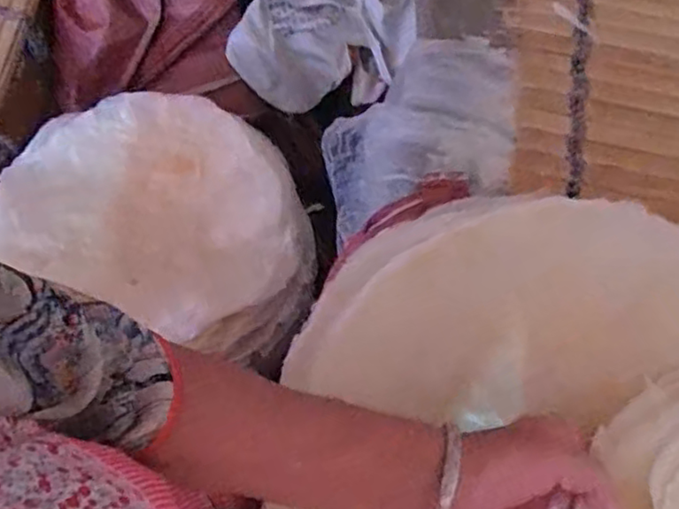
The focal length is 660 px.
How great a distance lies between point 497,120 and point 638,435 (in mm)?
281

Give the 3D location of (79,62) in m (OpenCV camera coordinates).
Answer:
(-0.408, -0.301, 1.018)

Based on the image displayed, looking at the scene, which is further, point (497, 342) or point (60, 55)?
point (60, 55)

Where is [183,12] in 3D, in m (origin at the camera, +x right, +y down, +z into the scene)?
(-0.236, -0.366, 0.984)

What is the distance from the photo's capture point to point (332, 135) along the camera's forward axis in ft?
2.03

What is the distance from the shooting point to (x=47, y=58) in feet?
3.31

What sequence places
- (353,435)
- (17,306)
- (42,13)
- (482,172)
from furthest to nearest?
(42,13) → (482,172) → (353,435) → (17,306)

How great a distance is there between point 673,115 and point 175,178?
21.99 inches

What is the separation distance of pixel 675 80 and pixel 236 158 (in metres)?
0.49

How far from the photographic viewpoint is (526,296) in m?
0.47

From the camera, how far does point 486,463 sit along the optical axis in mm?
333

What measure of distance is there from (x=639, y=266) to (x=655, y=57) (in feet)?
0.76

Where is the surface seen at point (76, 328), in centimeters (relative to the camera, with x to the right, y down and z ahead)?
(-10.9, 3.1, 27.2)

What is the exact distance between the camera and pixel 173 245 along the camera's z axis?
2.703 feet

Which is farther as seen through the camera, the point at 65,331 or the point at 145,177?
the point at 145,177

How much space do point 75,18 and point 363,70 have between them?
44.3 centimetres

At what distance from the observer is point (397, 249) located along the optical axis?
0.47 m

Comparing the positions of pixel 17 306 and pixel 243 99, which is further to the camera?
pixel 243 99

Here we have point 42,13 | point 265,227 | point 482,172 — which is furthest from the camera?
point 42,13

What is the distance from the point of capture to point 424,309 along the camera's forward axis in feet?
1.51

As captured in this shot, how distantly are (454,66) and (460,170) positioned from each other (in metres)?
0.11

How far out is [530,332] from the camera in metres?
0.46

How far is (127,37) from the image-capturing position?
39.64 inches
